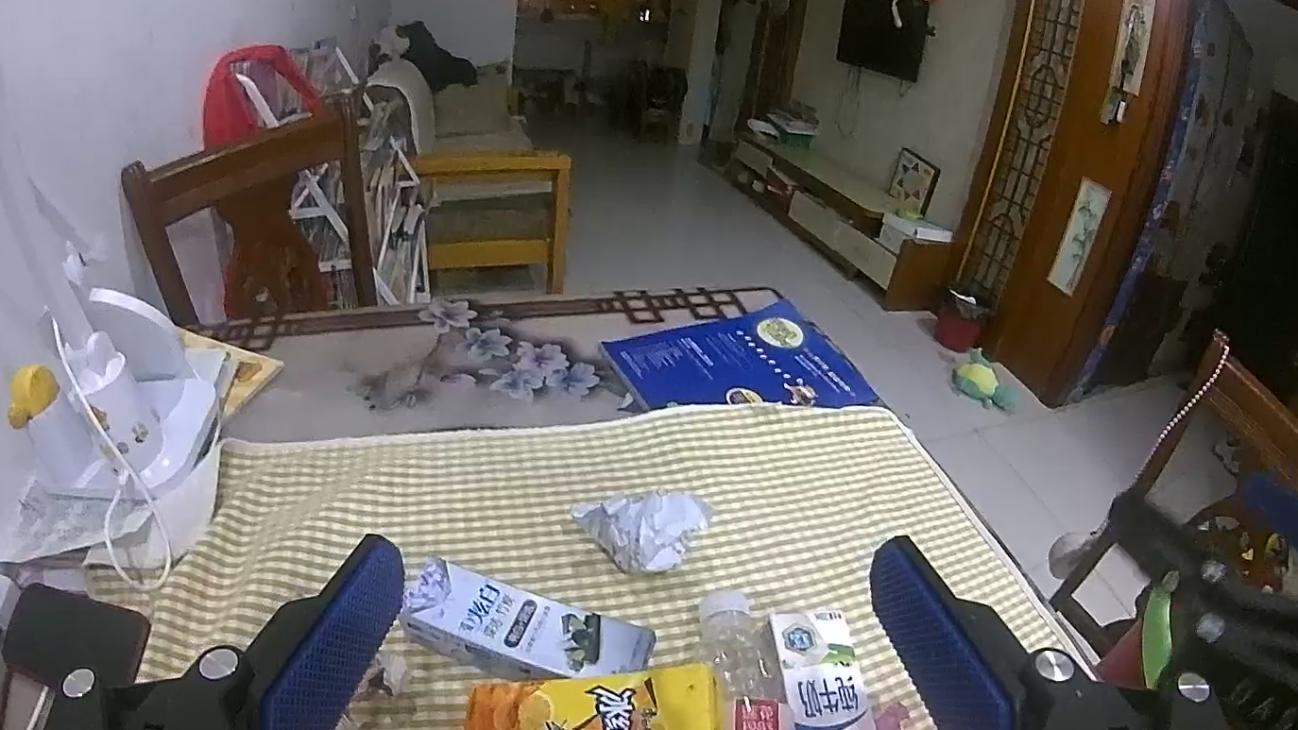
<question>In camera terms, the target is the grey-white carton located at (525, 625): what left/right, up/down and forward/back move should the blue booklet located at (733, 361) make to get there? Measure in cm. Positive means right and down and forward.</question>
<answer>[-16.6, +16.3, -30.2]</answer>
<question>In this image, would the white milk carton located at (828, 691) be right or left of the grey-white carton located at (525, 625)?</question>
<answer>right</answer>
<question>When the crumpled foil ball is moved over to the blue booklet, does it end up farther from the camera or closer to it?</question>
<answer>farther</answer>
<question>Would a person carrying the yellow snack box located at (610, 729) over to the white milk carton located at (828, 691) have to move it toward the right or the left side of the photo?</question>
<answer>right</answer>
